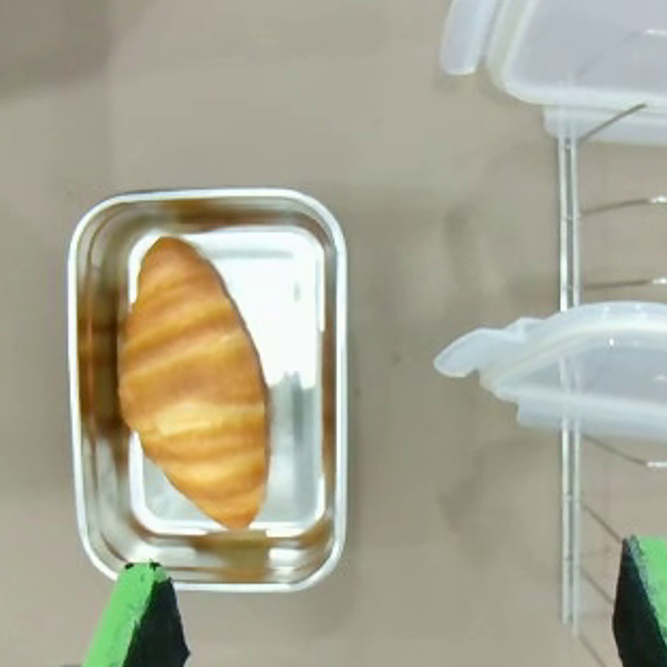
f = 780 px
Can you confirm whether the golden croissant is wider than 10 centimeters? No
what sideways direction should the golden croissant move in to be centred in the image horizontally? Right
